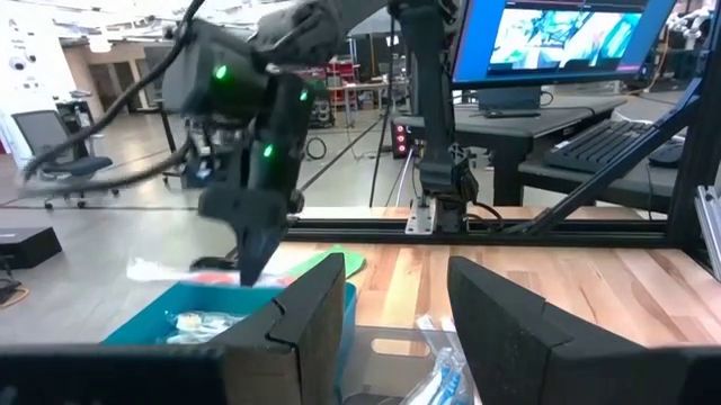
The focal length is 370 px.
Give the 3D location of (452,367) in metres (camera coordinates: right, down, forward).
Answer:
(0.081, 0.148, 0.332)

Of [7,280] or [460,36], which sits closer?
[460,36]

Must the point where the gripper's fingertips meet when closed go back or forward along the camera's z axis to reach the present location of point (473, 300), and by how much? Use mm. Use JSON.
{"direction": "back", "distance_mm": 23}

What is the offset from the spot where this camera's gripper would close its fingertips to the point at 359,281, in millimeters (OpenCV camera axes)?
(-16, 102, 471)

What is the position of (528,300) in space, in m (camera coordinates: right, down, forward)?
(0.034, 0.020, 0.075)

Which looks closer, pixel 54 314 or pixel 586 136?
pixel 586 136

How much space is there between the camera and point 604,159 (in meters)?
0.74

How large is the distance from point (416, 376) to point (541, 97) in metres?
1.04

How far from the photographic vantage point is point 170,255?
261.1cm

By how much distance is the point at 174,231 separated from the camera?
3.01 meters

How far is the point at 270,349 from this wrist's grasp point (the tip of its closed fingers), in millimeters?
62

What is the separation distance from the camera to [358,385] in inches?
15.36

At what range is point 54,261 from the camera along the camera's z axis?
104.83 inches

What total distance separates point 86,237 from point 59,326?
134.8 centimetres

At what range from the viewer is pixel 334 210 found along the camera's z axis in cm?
84.9

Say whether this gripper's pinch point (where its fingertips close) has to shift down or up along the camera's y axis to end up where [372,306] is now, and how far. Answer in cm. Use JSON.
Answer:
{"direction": "down", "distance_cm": 12.4}

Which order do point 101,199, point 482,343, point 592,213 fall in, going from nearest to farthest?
point 482,343
point 592,213
point 101,199

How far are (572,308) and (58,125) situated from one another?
5027mm

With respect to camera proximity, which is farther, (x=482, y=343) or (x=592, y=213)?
(x=592, y=213)

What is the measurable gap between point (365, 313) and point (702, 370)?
1.602ft

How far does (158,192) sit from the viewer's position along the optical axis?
3952 millimetres

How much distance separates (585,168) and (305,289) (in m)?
0.82

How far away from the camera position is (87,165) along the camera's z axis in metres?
3.75

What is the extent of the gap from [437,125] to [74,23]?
6.25 metres

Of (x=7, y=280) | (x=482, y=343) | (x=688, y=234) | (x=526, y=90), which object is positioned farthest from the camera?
(x=7, y=280)

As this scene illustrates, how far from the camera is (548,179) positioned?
31.92 inches

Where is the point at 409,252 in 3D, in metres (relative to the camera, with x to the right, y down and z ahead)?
(0.081, 0.083, 0.650)
